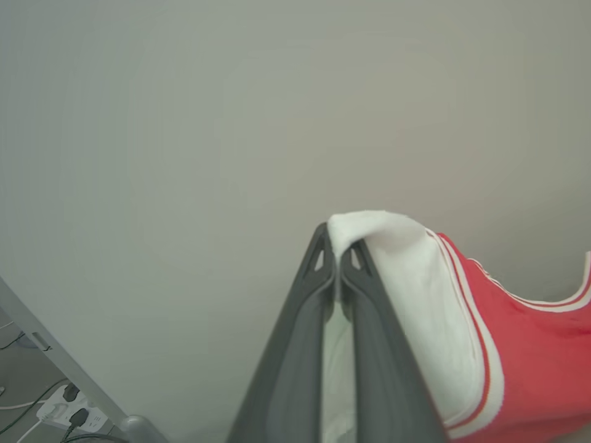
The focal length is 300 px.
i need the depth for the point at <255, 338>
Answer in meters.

The camera is 0.422m from the point at <255, 338>.

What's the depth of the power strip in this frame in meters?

0.778m, roughly.

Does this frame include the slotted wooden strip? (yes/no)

no

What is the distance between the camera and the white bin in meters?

There isn't a white bin in this view.

